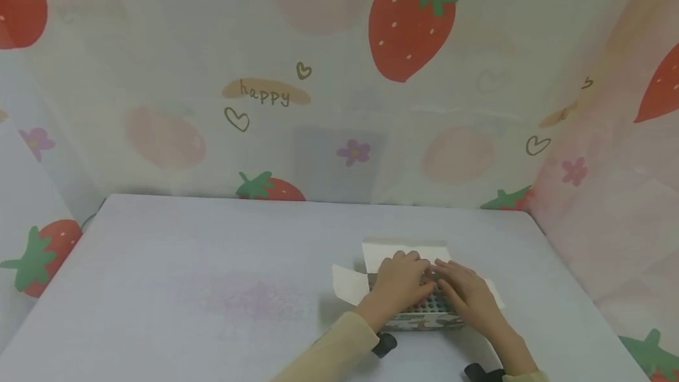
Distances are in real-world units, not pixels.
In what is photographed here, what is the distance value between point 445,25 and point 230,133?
434 mm

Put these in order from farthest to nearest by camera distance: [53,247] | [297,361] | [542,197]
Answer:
1. [542,197]
2. [53,247]
3. [297,361]

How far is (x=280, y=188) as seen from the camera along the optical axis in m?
0.759

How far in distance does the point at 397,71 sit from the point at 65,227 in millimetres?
691

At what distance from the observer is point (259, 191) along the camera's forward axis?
0.765m

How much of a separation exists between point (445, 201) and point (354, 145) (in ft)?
0.975

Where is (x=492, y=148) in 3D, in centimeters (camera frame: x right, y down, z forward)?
(31.9, -9.7, 69.7)

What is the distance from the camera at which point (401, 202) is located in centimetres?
80.9

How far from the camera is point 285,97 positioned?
0.589 meters

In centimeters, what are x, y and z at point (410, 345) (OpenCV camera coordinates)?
(11.5, 27.9, 52.7)

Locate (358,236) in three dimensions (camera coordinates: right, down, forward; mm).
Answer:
(44, 114, 745)

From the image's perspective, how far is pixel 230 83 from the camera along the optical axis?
1.911 feet

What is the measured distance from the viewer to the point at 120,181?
0.724 m

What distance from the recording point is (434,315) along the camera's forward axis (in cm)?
53.0

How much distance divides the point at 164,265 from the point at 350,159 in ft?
1.405

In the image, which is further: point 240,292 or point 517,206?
point 517,206

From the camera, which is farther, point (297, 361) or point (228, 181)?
point (228, 181)

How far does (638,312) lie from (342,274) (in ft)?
1.708

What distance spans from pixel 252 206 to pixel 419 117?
17.34 inches

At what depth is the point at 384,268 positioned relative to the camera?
0.520m

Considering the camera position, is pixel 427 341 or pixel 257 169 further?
pixel 257 169

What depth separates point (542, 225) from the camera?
80.0cm

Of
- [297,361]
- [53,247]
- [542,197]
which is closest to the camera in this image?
[297,361]
